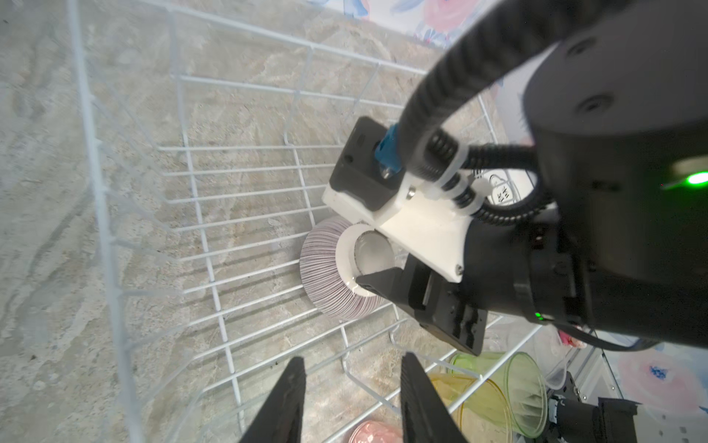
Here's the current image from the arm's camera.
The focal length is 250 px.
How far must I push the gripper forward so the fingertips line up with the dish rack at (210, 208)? 18.0 centimetres.
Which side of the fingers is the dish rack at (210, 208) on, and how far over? 14.1 centimetres left.
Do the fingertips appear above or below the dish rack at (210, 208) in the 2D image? Below.
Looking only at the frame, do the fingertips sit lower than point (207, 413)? No.
